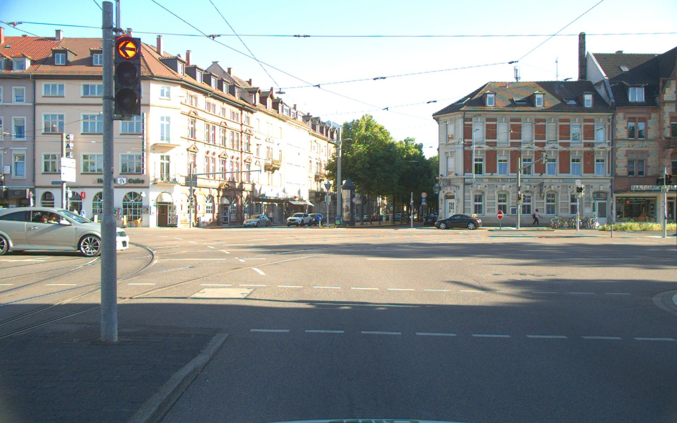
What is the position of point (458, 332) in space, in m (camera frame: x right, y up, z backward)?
(1.42, -1.48, -7.07)

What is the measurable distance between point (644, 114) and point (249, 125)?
46.6m

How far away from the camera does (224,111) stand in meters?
69.2

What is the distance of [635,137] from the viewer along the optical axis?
58.6 m

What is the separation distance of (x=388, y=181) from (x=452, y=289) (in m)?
59.2

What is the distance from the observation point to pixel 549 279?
41.8 ft

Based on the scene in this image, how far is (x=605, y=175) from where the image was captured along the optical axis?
58.0 meters

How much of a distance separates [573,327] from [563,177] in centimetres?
5422

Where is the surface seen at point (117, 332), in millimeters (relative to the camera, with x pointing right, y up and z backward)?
(-2461, -1290, -6196)

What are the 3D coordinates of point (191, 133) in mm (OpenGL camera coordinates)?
(-16503, 7724, -61697)

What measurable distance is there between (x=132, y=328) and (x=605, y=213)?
59.2m

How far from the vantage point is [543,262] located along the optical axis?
53.8 ft

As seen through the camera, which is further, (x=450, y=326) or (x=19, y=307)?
(x=19, y=307)

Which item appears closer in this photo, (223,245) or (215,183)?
(223,245)

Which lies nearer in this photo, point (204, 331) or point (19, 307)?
point (204, 331)

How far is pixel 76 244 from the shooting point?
56.3 feet

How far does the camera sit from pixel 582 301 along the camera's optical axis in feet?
32.1

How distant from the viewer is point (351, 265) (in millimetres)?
14850

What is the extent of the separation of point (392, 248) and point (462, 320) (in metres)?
12.8

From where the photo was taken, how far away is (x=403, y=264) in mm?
15524

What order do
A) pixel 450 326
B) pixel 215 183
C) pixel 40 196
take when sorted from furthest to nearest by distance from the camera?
pixel 215 183 → pixel 40 196 → pixel 450 326

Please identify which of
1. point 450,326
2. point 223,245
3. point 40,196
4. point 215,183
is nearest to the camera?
point 450,326

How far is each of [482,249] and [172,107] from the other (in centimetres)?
4528
